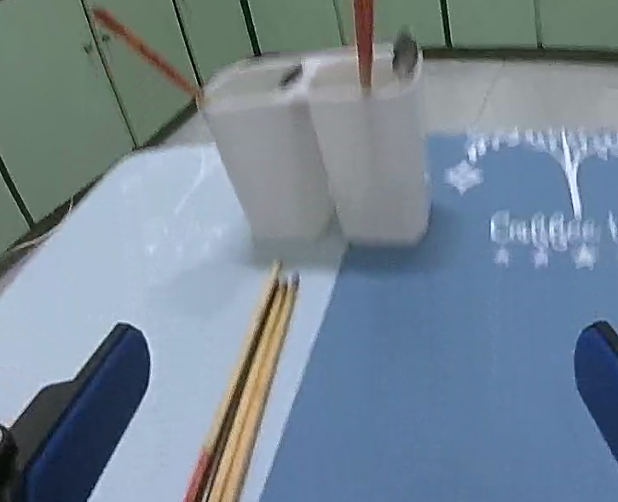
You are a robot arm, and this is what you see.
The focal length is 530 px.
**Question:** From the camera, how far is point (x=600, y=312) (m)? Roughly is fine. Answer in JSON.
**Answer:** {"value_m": 0.27}

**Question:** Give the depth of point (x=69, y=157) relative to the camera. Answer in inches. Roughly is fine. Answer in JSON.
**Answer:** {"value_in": 62}

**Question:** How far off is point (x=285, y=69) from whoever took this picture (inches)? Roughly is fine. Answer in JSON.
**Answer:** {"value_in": 14}

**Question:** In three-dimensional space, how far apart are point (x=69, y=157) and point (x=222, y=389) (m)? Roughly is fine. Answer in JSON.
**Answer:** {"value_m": 1.52}

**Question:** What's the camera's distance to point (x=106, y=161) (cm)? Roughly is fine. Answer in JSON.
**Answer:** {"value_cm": 171}

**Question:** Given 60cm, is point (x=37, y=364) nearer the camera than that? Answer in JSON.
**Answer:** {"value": true}

